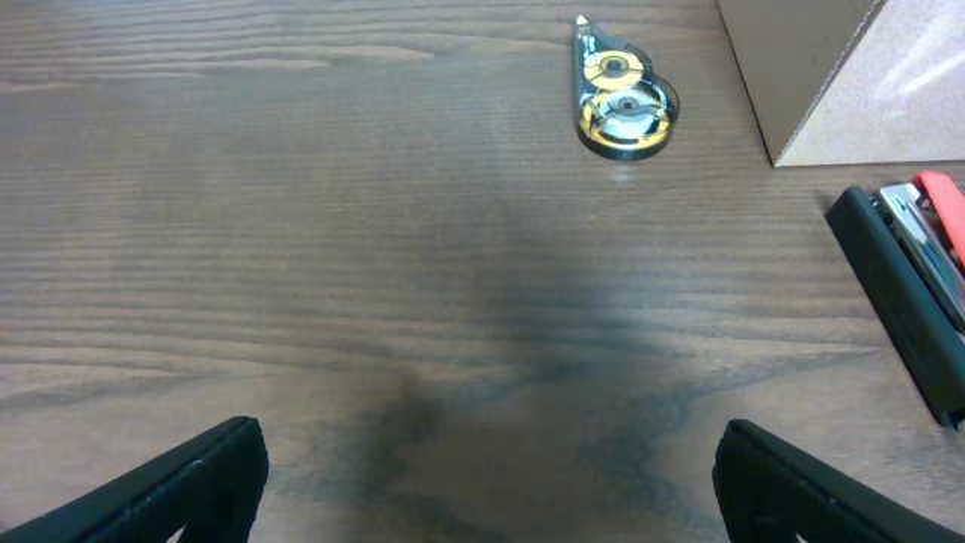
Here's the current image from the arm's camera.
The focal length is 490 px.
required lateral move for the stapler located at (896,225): right
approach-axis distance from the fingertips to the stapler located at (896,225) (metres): 0.100
